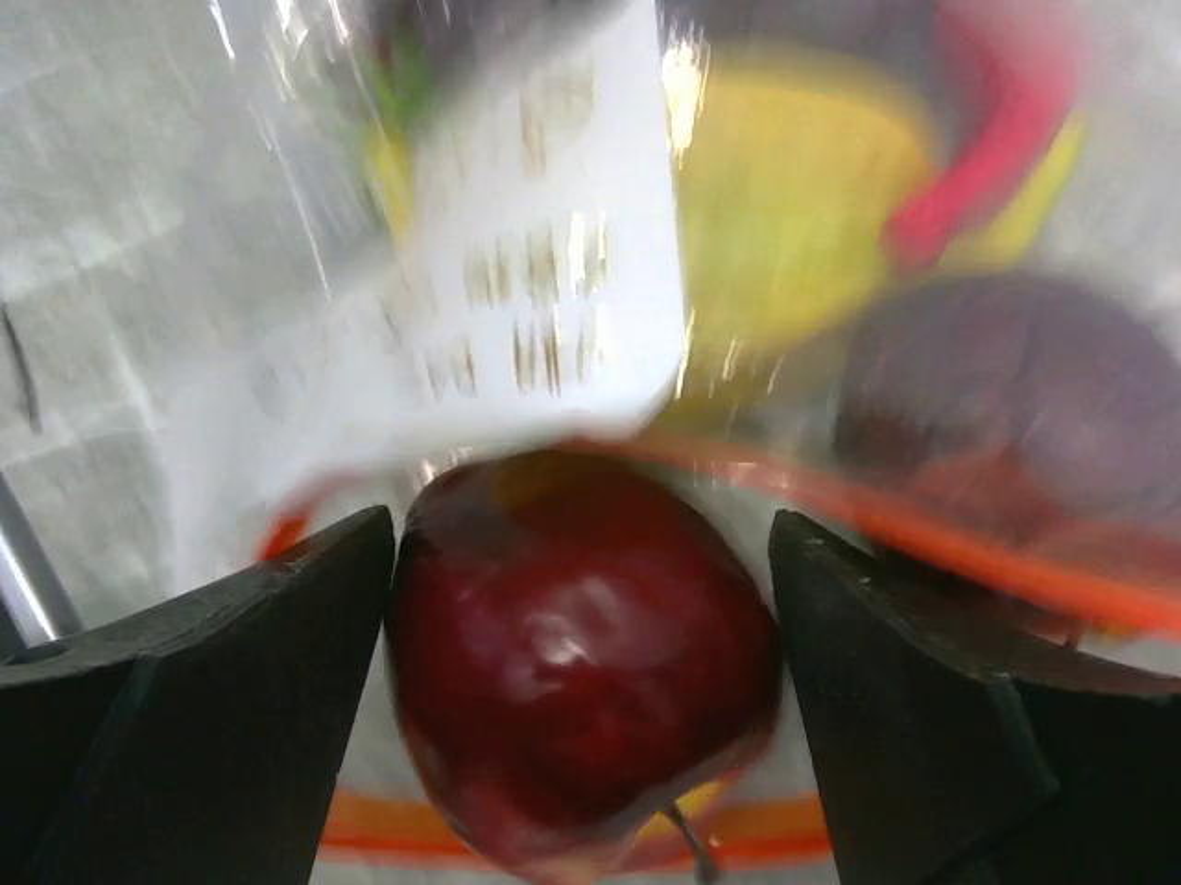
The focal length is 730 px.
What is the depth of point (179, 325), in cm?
22.3
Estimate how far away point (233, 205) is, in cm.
22.6
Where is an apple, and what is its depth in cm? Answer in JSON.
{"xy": [587, 664], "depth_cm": 11.9}
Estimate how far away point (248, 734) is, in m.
0.092
